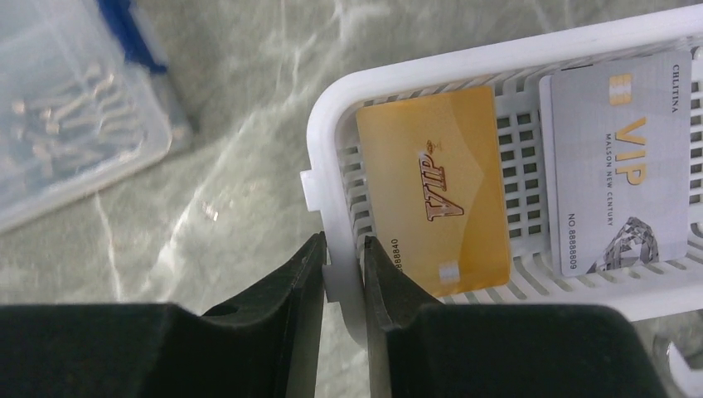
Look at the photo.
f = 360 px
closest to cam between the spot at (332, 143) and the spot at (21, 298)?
It's the spot at (332, 143).

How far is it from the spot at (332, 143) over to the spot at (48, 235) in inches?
About 5.7in, straight-line.

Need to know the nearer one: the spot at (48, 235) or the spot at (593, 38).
The spot at (593, 38) is nearer.

